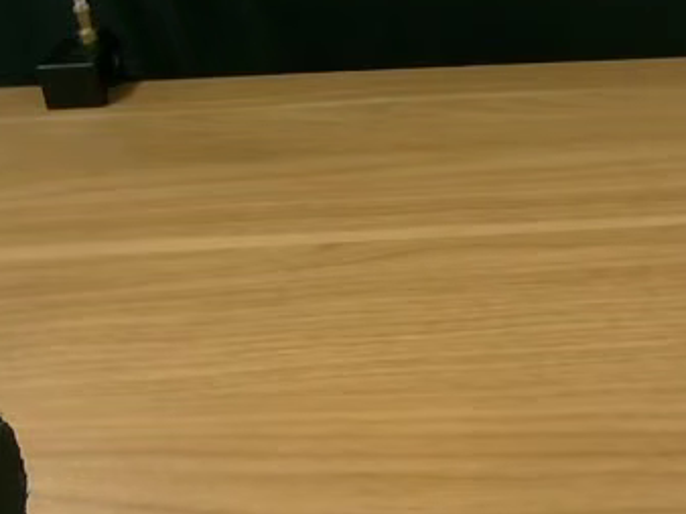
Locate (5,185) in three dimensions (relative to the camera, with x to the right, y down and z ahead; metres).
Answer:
(-0.209, -0.045, 0.500)

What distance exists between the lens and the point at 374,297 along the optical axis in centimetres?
38.3

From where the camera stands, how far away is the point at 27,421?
0.336 m

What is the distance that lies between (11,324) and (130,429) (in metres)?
0.102

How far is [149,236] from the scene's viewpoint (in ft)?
1.450

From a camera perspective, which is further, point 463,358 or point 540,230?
point 540,230

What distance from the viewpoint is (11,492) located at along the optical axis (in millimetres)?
100

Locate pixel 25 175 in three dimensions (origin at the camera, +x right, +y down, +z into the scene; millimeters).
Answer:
(-200, -52, 508)

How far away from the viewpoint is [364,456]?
12.12 inches

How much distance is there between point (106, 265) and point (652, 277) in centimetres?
27.8

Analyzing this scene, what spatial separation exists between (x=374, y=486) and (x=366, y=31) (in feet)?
1.672

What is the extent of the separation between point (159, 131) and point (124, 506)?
1.016ft

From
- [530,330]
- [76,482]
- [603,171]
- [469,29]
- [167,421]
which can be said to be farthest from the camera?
[469,29]

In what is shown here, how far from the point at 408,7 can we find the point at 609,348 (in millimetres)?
450

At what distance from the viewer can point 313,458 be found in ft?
1.014

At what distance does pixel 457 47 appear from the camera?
0.720m

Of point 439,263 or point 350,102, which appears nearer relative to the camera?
point 439,263

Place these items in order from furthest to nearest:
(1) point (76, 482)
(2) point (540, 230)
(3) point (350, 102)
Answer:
(3) point (350, 102) → (2) point (540, 230) → (1) point (76, 482)

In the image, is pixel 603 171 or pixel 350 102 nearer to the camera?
pixel 603 171

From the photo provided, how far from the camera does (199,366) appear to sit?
1.163 ft

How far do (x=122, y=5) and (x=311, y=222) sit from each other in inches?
15.23

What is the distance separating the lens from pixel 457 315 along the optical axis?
36.9 centimetres

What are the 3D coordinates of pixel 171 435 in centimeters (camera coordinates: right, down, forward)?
(-6.7, 7.0, 32.4)
